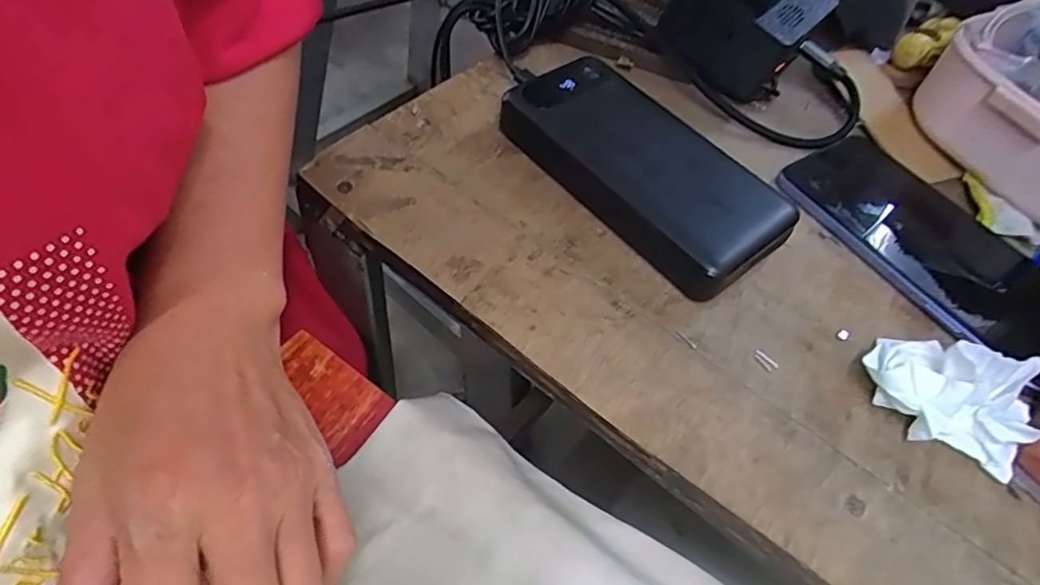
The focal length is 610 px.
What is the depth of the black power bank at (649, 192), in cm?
31.8
